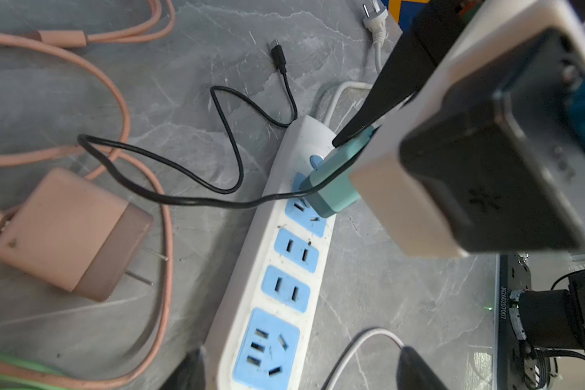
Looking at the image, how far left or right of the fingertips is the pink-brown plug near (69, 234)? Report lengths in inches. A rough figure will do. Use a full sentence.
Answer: The horizontal offset in the image from the tool tip to the pink-brown plug near (69, 234) is 4 in left.
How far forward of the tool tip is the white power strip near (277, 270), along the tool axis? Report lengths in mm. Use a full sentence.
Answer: The forward distance from the fingertips along the gripper's axis to the white power strip near (277, 270) is 85 mm.
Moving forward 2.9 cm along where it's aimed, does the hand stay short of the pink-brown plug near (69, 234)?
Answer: Yep.
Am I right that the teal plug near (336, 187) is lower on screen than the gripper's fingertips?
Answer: Nope.
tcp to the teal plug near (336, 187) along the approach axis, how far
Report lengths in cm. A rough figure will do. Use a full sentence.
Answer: Only counting the approach direction, the teal plug near (336, 187) is forward of the fingertip plane by 10 cm.
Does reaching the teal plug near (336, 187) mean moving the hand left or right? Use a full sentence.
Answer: Horizontally, the teal plug near (336, 187) is offset from the gripper to the right.
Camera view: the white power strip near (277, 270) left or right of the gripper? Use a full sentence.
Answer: To bring the tool in line with the white power strip near (277, 270), nudge it left.
